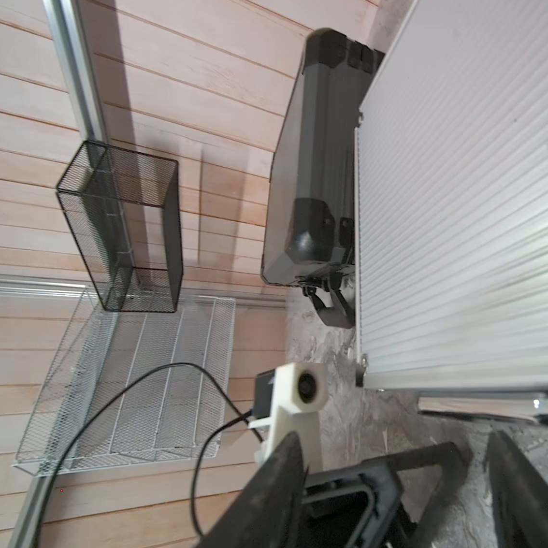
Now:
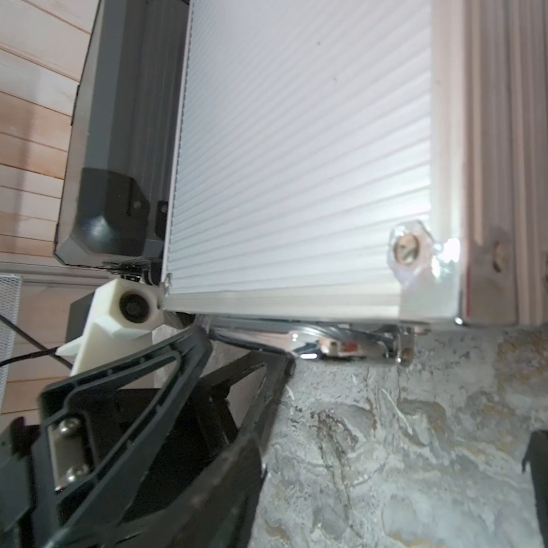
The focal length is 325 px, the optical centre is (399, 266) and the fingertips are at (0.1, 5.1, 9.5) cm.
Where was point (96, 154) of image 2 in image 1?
[302, 188]
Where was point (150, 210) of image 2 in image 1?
[335, 224]
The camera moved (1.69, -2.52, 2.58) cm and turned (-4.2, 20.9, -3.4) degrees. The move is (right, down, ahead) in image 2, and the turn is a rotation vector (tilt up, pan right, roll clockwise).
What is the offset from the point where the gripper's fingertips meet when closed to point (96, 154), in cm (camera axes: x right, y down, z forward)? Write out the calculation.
Match in image 1: (302, 188)
Lens distortion: small
With the camera's turn undone = (302, 188) rotated by (4.2, -20.9, 3.4) degrees = (152, 132)
Disparity in x = 152 − 96 = 56 px
Pixels from centre = 152 − 399 = -247 px
Depth = (focal length × move right − pixels from centre × move ahead) ÷ disparity = (325 × 1.69 − (-247) × 2.58) ÷ 56 = (549.25 − (-637.26)) ÷ 56 = 1186.51 ÷ 56 = 21.2 cm
Right of the camera ≈ -19.7 cm
Down from the camera ≈ -6.9 cm
From the fingertips = (right, down, depth) − fingertips = (-19.7, -6.9, 21.2) − (0.1, 5.1, 9.5) = (-19.8, -12.0, 11.7) cm
If I closed now, would that point be between the fingertips? no
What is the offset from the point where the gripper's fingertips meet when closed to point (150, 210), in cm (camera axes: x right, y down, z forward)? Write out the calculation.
Match in image 1: (335, 224)
Lens distortion: small
With the camera's turn undone = (335, 224) rotated by (4.2, -20.9, 3.4) degrees = (198, 182)
Disparity in x = 198 − 150 = 48 px
Pixels from centre = 198 − 399 = -201 px
Depth = (focal length × move right − pixels from centre × move ahead) ÷ disparity = (325 × 1.69 − (-201) × 2.58) ÷ 48 = (549.25 − (-518.58)) ÷ 48 = 1067.83 ÷ 48 = 22.2 cm
Right of the camera ≈ -16.9 cm
Down from the camera ≈ -3.6 cm
From the fingertips = (right, down, depth) − fingertips = (-16.9, -3.6, 22.2) − (0.1, 5.1, 9.5) = (-17.0, -8.7, 12.7) cm
If I closed now, would that point be between the fingertips? no
